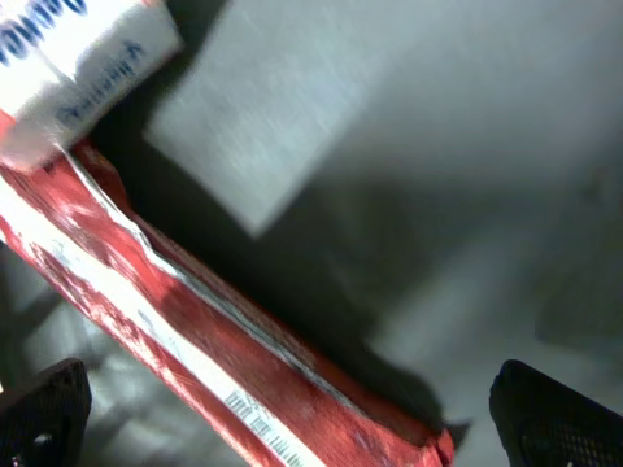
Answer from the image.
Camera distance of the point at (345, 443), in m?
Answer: 0.115 meters
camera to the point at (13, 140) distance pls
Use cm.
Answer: 8.6 centimeters
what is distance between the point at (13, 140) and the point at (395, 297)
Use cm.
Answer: 10.1 centimeters
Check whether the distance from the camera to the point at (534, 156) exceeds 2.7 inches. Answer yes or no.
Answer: Yes
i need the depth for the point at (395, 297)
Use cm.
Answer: 12.0 centimeters
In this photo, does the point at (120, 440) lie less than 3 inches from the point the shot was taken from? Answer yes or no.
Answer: No
